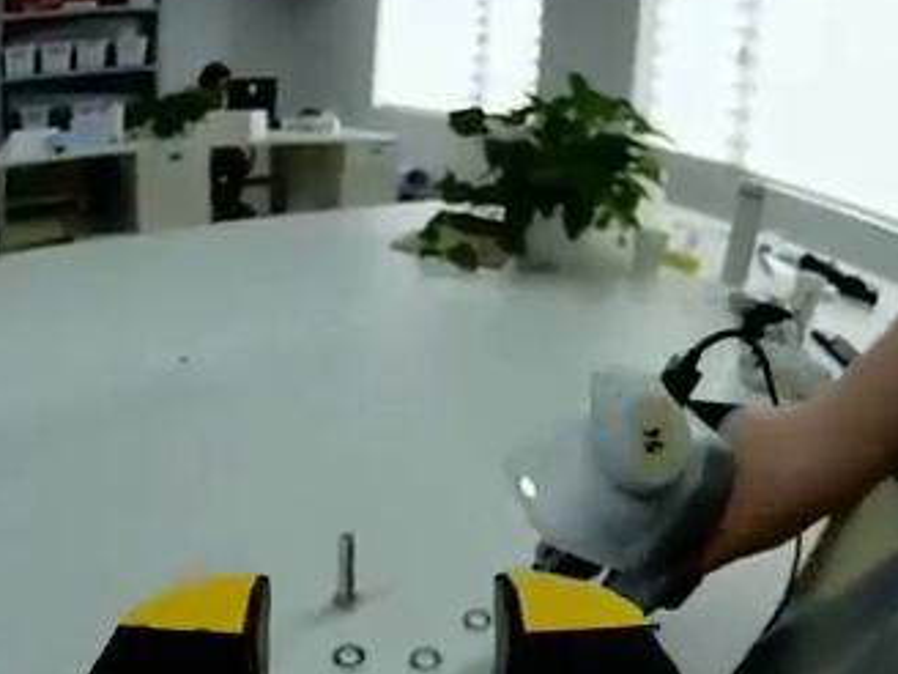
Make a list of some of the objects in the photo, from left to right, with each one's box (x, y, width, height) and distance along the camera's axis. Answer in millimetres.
white storage bin: [3, 41, 35, 38]; 4013 mm
white storage bin: [38, 41, 36, 36]; 4160 mm
white storage bin: [74, 38, 38, 33]; 4332 mm
computer monitor: [227, 77, 52, 44]; 3671 mm
green potted plant: [419, 74, 246, 195]; 917 mm

